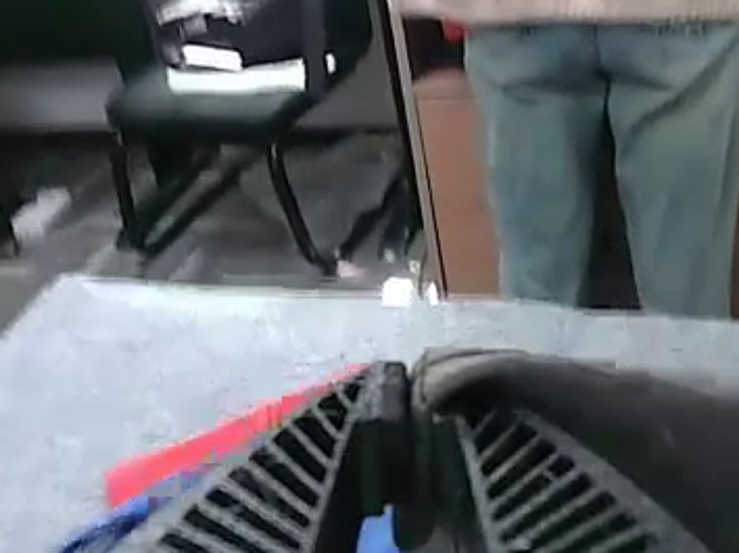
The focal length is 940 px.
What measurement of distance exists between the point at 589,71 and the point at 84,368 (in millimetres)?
649

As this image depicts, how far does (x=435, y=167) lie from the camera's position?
1447 millimetres

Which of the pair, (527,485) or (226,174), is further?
(226,174)

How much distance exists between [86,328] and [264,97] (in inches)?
45.16

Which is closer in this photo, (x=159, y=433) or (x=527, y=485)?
(x=527, y=485)

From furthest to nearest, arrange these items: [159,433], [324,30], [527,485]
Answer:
[324,30] > [159,433] > [527,485]

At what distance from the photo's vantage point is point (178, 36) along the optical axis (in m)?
2.01

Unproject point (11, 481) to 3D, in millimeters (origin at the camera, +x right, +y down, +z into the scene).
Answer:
(-212, 121, 601)

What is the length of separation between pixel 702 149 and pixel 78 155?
201.6 cm

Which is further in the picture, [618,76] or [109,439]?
[618,76]

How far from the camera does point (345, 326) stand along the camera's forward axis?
65.3cm

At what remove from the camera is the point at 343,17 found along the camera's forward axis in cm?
182.0

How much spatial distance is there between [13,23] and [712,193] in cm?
182.1

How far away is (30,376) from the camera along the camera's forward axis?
0.71m

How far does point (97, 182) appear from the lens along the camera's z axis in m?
2.59

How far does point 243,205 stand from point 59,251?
429 millimetres

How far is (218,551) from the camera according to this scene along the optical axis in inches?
3.83

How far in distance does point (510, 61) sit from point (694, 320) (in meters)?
0.56

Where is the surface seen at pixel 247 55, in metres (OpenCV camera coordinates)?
(-0.254, -0.465, 2.005)

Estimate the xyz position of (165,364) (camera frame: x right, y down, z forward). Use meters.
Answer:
(-0.137, 0.059, 0.667)

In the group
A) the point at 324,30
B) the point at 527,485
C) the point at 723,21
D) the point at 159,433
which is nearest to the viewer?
the point at 527,485

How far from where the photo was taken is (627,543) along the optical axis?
0.09 metres

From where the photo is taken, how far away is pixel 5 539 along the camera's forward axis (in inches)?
21.96
